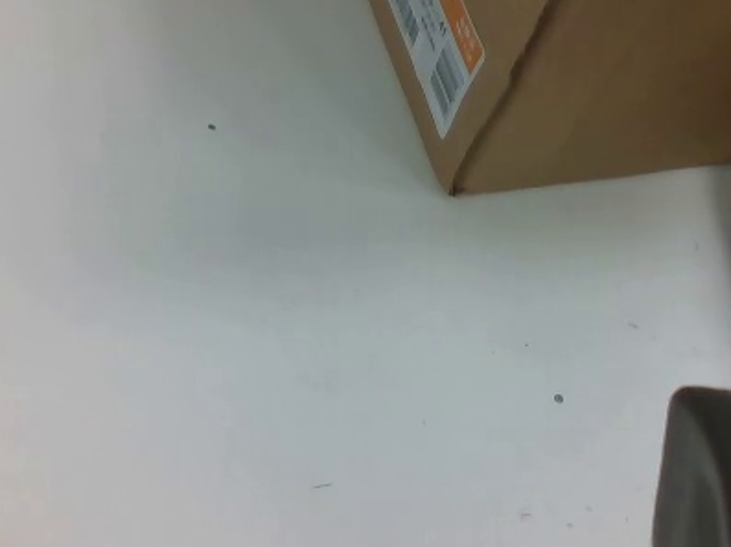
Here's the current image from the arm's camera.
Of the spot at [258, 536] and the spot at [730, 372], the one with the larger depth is the spot at [730, 372].
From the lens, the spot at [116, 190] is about 39.7 cm away.
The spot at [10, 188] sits 38.8 cm from the camera.
